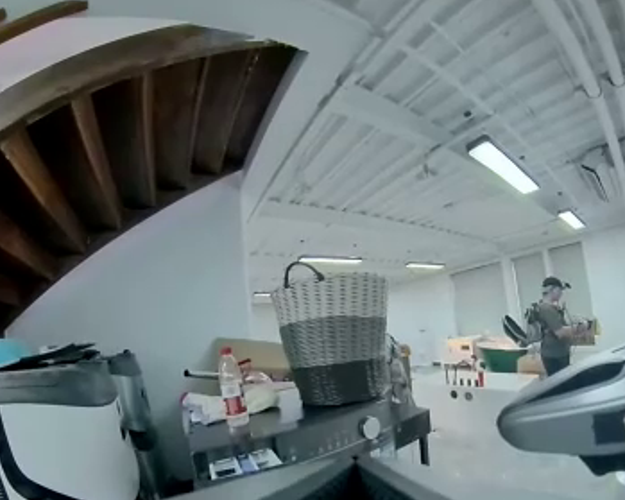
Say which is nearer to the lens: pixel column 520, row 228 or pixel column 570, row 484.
Pixel column 570, row 484 is closest.
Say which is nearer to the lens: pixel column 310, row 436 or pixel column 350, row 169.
Pixel column 310, row 436 is closest.
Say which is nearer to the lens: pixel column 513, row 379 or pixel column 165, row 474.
Pixel column 165, row 474 is closest.
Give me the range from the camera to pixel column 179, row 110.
About 134 centimetres from the camera.
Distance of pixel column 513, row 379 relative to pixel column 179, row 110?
approx 362 centimetres
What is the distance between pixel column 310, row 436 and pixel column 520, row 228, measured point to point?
496 centimetres
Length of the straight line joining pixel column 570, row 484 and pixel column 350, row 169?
I'd say 322 centimetres.
